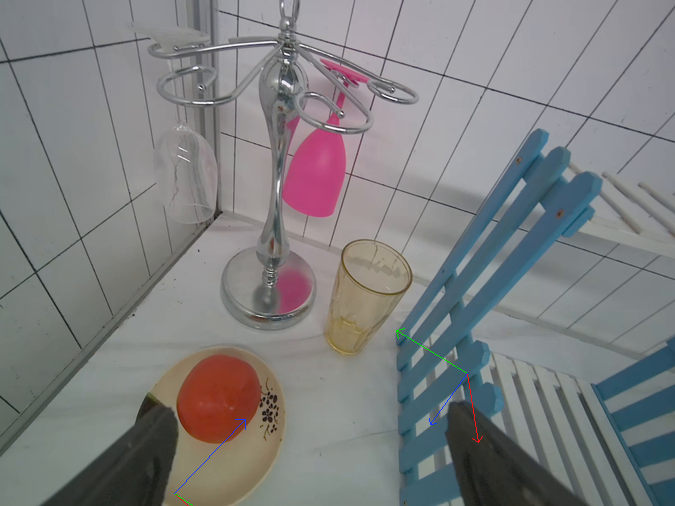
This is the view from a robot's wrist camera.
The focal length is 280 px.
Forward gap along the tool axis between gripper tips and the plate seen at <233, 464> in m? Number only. 0.100
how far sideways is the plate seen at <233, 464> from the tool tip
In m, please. left: 0.065
